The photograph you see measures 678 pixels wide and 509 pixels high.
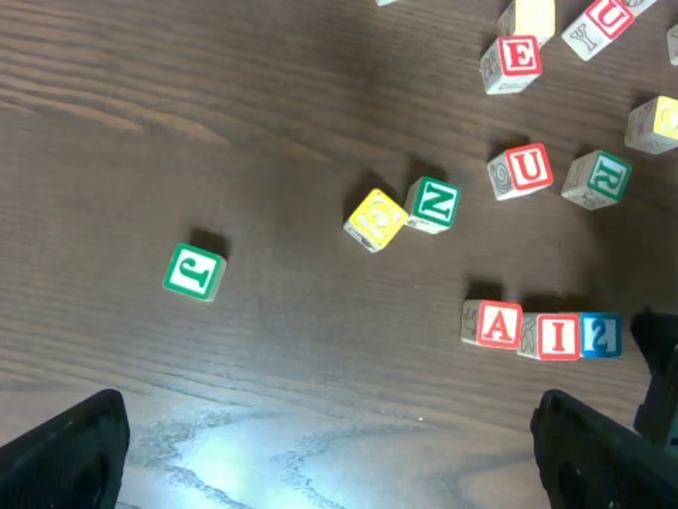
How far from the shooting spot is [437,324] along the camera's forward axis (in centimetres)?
33.5

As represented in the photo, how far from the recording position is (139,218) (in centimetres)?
31.8

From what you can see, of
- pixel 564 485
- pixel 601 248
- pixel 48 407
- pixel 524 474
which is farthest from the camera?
pixel 601 248

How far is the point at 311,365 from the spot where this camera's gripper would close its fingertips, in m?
0.231

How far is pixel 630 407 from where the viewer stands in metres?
0.346

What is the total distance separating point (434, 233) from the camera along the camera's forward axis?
341 millimetres

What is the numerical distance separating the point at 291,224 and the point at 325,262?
0.037 m

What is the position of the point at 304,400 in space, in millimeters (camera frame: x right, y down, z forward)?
(-24, 102, 319)

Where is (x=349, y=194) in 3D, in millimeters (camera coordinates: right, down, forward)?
(7, -44, 337)

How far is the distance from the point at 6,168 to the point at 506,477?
41.5 centimetres

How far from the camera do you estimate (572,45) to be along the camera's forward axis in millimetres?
368

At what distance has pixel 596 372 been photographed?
0.346 metres

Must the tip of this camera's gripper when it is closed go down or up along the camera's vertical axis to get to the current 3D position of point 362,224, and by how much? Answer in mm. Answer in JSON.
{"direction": "up", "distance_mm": 54}

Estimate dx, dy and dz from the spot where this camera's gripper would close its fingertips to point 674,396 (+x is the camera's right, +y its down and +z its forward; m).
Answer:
(0.174, 0.038, 0.140)

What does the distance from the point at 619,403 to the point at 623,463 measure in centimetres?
33.4

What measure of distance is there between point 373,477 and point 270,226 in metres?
0.190

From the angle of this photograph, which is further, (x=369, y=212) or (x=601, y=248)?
(x=601, y=248)

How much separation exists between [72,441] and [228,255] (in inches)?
9.86

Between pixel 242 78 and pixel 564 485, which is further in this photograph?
pixel 242 78

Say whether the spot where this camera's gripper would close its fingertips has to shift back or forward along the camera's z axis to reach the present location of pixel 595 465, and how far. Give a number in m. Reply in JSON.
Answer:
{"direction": "back", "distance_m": 0.023}

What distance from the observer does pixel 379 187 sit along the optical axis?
0.340 metres

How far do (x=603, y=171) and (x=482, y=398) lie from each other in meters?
0.183

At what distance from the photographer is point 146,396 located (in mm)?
306

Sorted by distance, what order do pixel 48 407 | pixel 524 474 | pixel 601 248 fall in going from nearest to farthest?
pixel 48 407 → pixel 524 474 → pixel 601 248

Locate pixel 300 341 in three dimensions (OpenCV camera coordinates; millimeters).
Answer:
(-28, 61, 322)

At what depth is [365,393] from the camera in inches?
12.76
